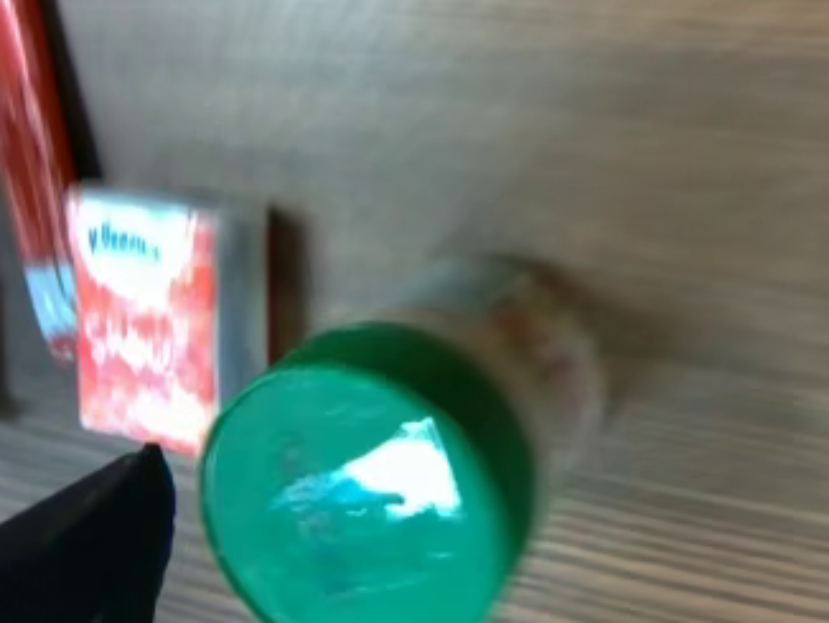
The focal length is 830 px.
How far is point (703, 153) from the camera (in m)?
0.207
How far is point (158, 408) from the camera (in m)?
0.237
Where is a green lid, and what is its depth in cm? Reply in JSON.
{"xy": [364, 474], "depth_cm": 15.3}
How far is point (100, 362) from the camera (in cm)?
24.1
